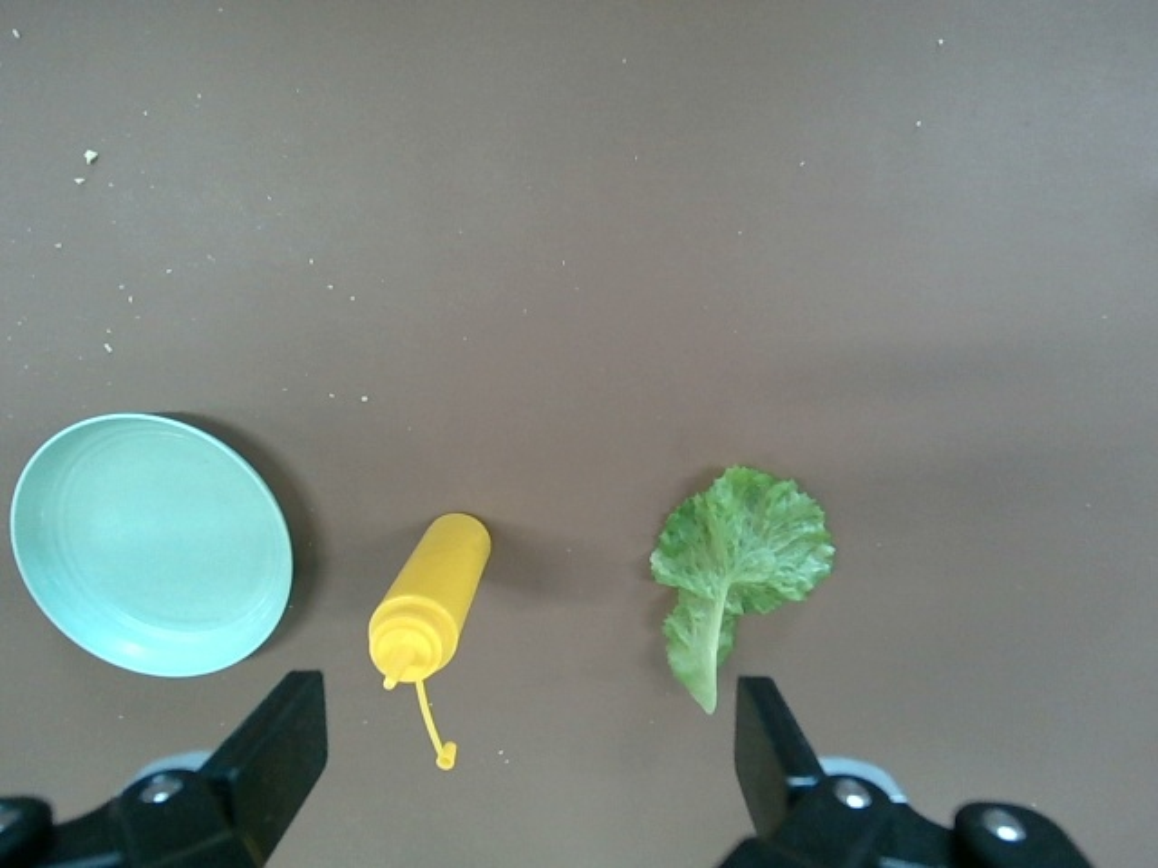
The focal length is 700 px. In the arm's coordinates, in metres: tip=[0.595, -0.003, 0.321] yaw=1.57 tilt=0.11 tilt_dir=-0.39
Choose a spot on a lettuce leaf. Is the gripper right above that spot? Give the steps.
Lettuce leaf: at (746, 547)
Spot straight below the gripper: (583, 422)
Offset right in the picture ~ 0.110 m
Offset up in the picture ~ -0.085 m
Picture right, in the arm's axes = (cos(yaw), sin(yaw)) = (cos(1.57), sin(1.57)) = (0.001, 1.000)
Picture up, in the arm's axes = (-sin(yaw), cos(yaw)) = (-1.000, 0.001)
Move = offset right * picture right + offset up * picture up = 0.110 * (0.001, 1.000) + (-0.085) * (-1.000, 0.001) = (0.085, 0.110) m
Target = tip + move = (0.595, -0.003) + (0.085, 0.110) = (0.680, 0.107) m
Length of the move = sqrt(0.085**2 + 0.110**2) = 0.139 m
Lined up (within 0.02 m)? 0.139 >= 0.02, so no
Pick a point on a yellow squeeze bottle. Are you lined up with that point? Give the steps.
Yellow squeeze bottle: at (417, 622)
Spot straight below the gripper: (583, 422)
Offset right in the picture ~ -0.081 m
Offset up in the picture ~ -0.073 m
Picture right, in the arm's axes = (cos(yaw), sin(yaw)) = (cos(1.57), sin(1.57)) = (0.001, 1.000)
Picture up, in the arm's axes = (-sin(yaw), cos(yaw)) = (-1.000, 0.001)
Move = offset right * picture right + offset up * picture up = -0.081 * (0.001, 1.000) + (-0.073) * (-1.000, 0.001) = (0.073, -0.081) m
Target = tip + move = (0.595, -0.003) + (0.073, -0.081) = (0.668, -0.084) m
Length of the move = sqrt(0.073**2 + (-0.081)**2) = 0.109 m
Lined up (within 0.02 m)? 0.109 >= 0.02, so no
